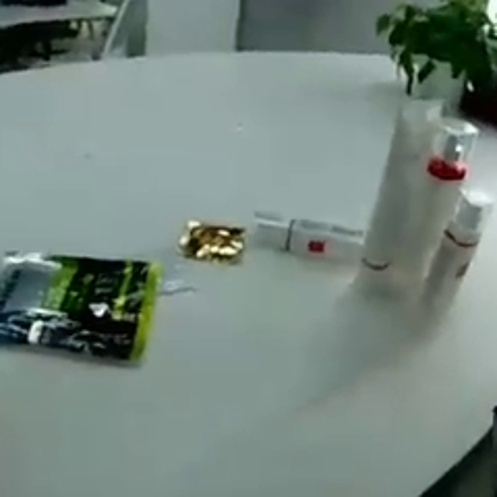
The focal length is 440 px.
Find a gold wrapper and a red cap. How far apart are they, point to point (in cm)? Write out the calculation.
Gold wrapper: at (208, 243), depth ~ 45.4 cm
Red cap: at (442, 170), depth ~ 35.8 cm
Difference in the image plane ~ 22.3 cm
Depth difference = 45.4 - 35.8 = 9.6 cm
Total distance = sqrt(difference in the image plane**2 + depth difference**2) = sqrt(22.3**2 + 9.6**2) = 24.3 cm
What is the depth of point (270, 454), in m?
0.26
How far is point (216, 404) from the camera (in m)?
0.29
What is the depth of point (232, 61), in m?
1.22
